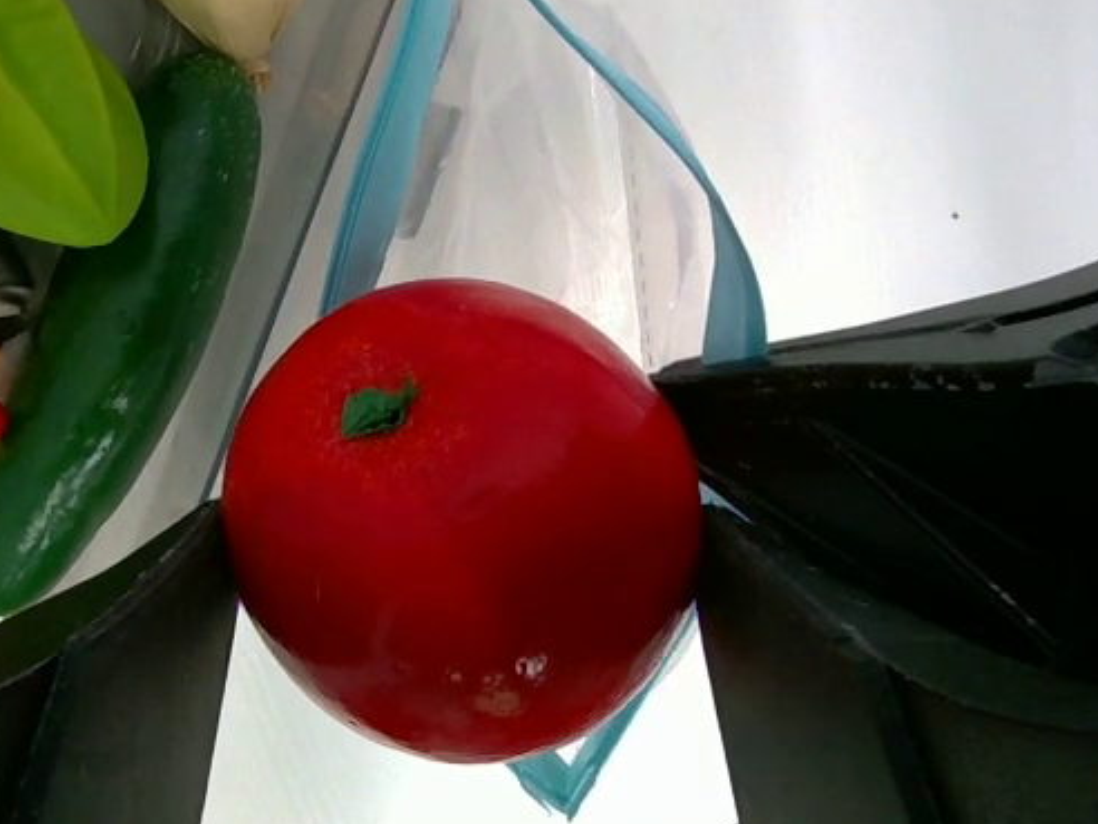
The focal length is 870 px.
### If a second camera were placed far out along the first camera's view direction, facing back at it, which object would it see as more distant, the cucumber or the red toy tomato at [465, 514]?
the red toy tomato

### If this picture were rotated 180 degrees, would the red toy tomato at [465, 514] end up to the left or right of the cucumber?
left

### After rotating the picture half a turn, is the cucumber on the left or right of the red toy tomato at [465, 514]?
right

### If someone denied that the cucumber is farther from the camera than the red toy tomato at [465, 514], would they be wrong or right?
wrong

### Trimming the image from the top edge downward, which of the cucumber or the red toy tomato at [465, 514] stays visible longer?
the red toy tomato

